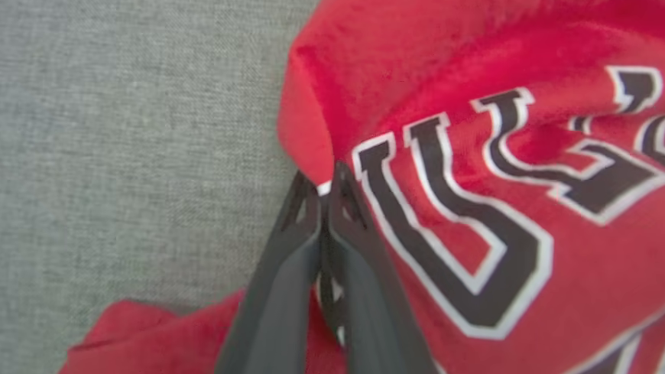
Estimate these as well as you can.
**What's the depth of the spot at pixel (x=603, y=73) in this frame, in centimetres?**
11.0 centimetres

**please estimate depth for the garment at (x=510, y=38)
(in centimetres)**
11.3 centimetres

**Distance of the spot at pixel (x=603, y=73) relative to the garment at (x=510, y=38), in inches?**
1.1 inches

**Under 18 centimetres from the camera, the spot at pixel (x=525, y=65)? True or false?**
true

